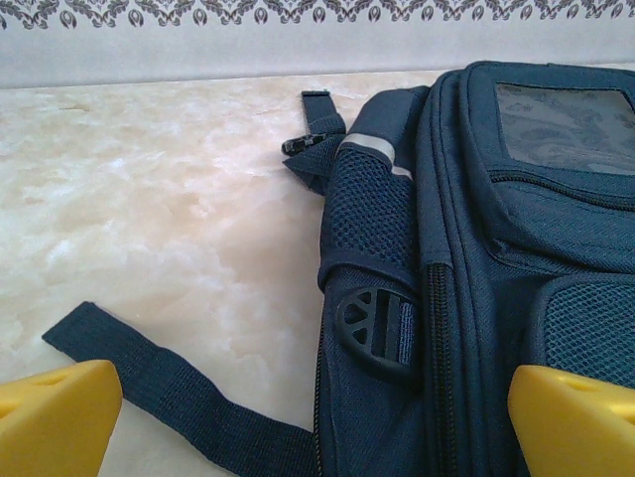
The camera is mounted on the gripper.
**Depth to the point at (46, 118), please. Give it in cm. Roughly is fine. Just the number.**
32

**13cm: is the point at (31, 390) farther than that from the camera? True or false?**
False

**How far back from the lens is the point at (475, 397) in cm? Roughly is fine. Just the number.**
11

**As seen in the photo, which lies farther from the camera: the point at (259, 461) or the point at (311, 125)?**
point at (311, 125)

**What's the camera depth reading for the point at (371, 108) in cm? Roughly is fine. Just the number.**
23

